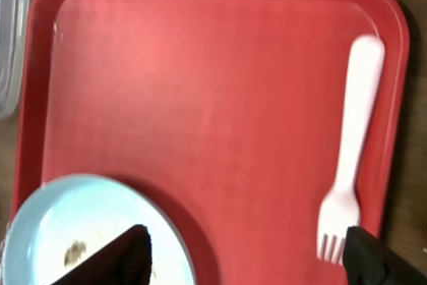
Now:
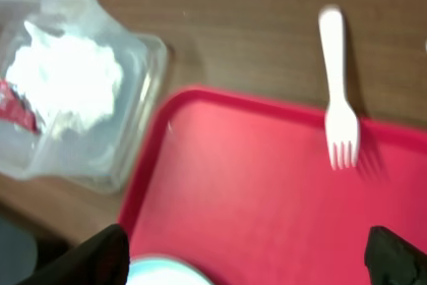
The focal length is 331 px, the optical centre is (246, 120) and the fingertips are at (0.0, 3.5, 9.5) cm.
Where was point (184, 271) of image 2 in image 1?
[108, 186]
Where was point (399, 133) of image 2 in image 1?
out of view
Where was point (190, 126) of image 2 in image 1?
[79, 19]
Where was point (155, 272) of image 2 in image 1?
[76, 193]
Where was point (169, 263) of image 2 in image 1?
[90, 180]
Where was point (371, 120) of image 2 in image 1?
out of view
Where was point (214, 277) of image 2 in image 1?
[145, 188]
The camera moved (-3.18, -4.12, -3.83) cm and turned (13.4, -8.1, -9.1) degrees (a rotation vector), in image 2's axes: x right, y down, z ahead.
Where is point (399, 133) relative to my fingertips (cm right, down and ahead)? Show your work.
Match in image 1: out of view, so can't triangulate
Depth by eye ≈ 26.6 cm
Right of the camera = (x - centre x) × depth / focal length = (399 - 246) × 26.6 / 331 = 12.3 cm
Down from the camera = (y - centre y) × depth / focal length = (133 - 120) × 26.6 / 331 = 1.0 cm
From the fingertips = (right, down, depth) - fingertips = (12.3, 1.0, 26.6) - (0.0, 3.5, 9.5) = (12.3, -2.5, 17.1) cm
Between the fingers? no
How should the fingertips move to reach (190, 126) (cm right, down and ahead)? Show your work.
Match in image 1: (79, 19)
Lens distortion: small
Corrected for the turn = (79, 19) rotated by (-13.4, 8.1, 9.1) degrees = (151, 83)
Shift in y = 83 - 126 = -43 px
Pixels from centre = 83 - 120 = -37 px
Depth = (focal length × move down - pixels from centre × move ahead) / shift = (331 × (-4.12) - (-37) × (-3.83)) / (-43) = (-1363.72 - 141.71) / (-43) = -1505.43 / (-43) = 35.0 cm
Right of the camera = (x - centre x) × depth / focal length = (190 - 246) × 35.0 / 331 = -5.9 cm
Down from the camera = (y - centre y) × depth / focal length = (126 - 120) × 35.0 / 331 = 0.6 cm
From the fingertips = (right, down, depth) - fingertips = (-5.9, 0.6, 35.0) - (0.0, 3.5, 9.5) = (-5.9, -2.9, 25.5) cm
Between the fingers? no
